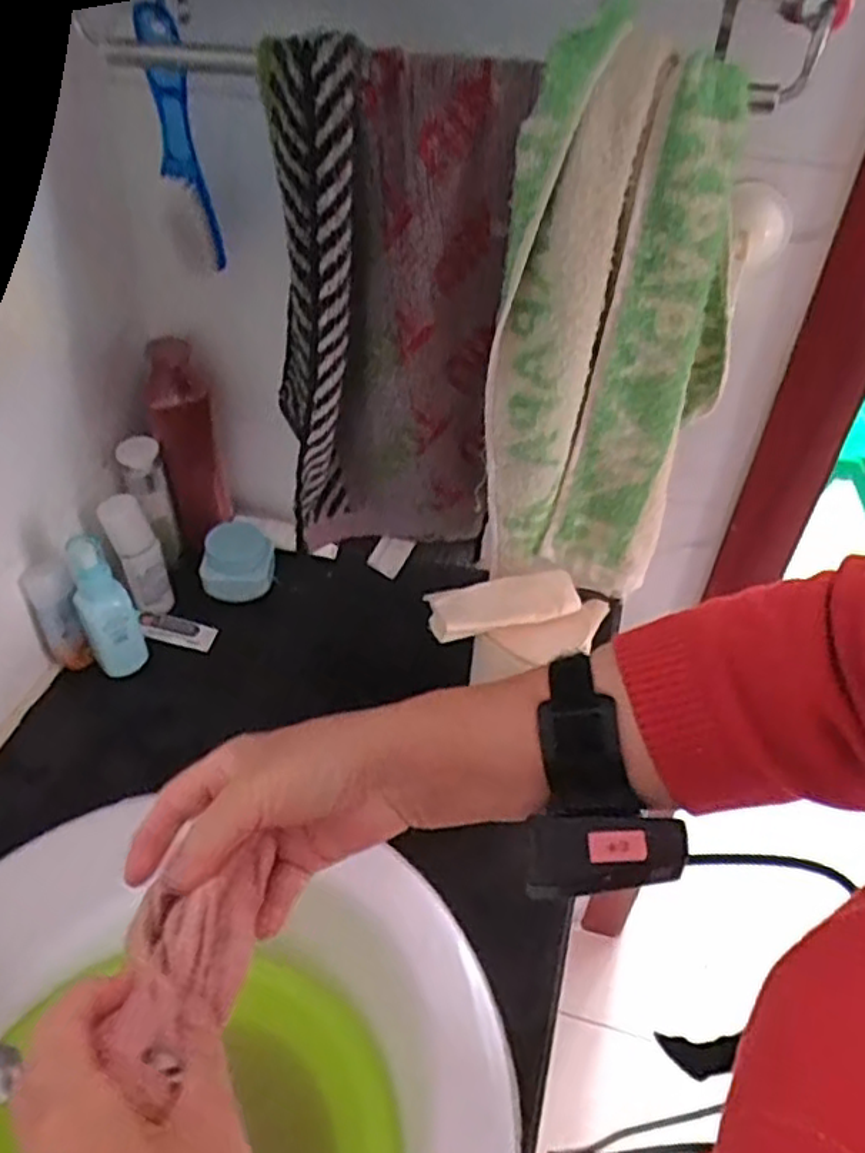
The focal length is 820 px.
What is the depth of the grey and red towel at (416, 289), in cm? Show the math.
Opposite edges: (399, 49), (399, 539)
Real size ≈ 34.4 cm
Size in the image = 539 − 49 = 490 px
Depth = focal length × real size ÷ size in the image = 820 × 34.4 ÷ 490 = 57.6 cm
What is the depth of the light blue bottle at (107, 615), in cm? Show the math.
Opposite edges: (76, 535), (133, 675)
Real size ≈ 13.0 cm
Size in the image = √((133 − 76)² + (675 − 535)²) = 151 px
Depth = focal length × real size ÷ size in the image = 820 × 13.0 ÷ 151 = 70.6 cm
